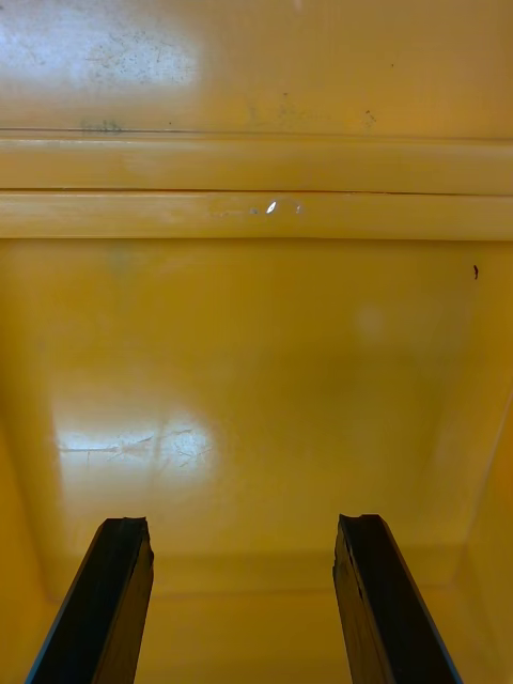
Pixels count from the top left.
Straight-line distance, the empty bin floor @ x=258, y=395 to pixel x=347, y=25 (millimeters)? Answer in JSON.
Answer:
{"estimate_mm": 183}
What's the range from the camera to the empty bin floor @ x=258, y=395 (millimeters)? Answer in JSON.
Answer:
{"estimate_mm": 243}
Which is the more distant of pixel x=347, y=25 and pixel x=413, y=275? Answer in JSON.
Answer:
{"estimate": "pixel x=413, y=275"}
